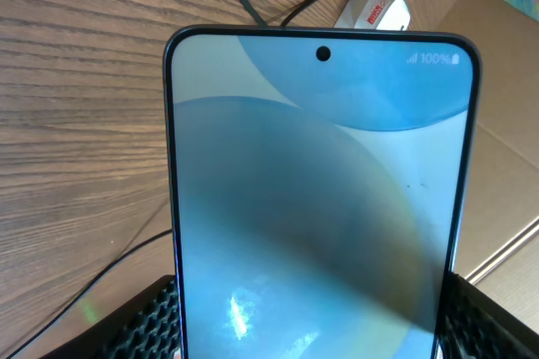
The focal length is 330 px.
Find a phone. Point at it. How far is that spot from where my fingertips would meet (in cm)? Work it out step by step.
Where the fingertips would meet: pixel (299, 294), depth ≈ 9.5 cm
Phone: pixel (319, 116), depth ≈ 7.8 cm
Ahead = object depth - fingertip depth = 7.8 - 9.5 = -1.7 cm
Right of the fingertips ≈ 0.5 cm
Down from the fingertips ≈ -4.9 cm
Distance = sqrt(ahead^2 + right^2 + down^2) = sqrt((-1.7)^2 + 0.5^2 + (-4.9)^2) = 5.2 cm
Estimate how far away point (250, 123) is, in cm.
7.8
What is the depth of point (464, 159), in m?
0.079
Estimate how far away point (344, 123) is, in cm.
7.9
